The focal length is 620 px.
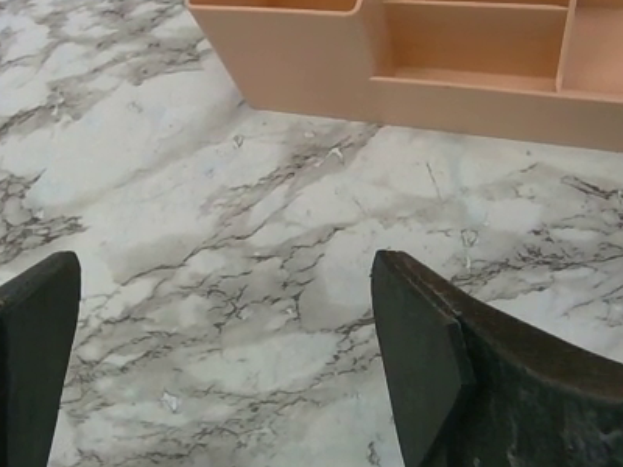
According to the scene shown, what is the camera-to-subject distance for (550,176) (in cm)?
29.5

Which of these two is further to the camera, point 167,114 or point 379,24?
point 167,114

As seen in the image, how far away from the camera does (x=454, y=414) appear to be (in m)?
0.10

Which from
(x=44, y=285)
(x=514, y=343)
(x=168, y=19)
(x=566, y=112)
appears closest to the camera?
(x=514, y=343)

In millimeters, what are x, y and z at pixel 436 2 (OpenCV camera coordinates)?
(55, -103, 271)

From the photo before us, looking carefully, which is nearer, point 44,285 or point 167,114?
point 44,285

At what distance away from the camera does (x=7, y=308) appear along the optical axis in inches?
3.97

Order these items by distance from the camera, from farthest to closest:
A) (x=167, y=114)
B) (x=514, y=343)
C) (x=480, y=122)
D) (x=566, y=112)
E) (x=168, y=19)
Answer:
(x=168, y=19), (x=167, y=114), (x=480, y=122), (x=566, y=112), (x=514, y=343)

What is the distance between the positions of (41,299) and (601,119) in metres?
0.24

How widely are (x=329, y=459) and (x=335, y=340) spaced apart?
0.05 meters

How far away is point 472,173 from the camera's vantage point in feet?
1.00

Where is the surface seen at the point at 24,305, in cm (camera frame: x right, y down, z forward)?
(-5.2, 1.3, 10.8)

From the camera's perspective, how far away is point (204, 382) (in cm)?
29.7

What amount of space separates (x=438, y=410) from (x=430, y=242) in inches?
7.77

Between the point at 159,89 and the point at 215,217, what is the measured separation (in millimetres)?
102

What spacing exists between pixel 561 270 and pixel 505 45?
0.10 m

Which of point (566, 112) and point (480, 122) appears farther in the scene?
point (480, 122)

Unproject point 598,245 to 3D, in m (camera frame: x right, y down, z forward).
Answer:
(0.124, 0.005, 0.279)

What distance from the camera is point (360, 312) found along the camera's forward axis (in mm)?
292

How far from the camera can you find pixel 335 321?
0.29 meters

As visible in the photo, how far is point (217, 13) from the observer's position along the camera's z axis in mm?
270

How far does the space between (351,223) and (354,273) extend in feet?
0.09

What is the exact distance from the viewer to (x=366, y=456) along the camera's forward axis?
0.27 metres
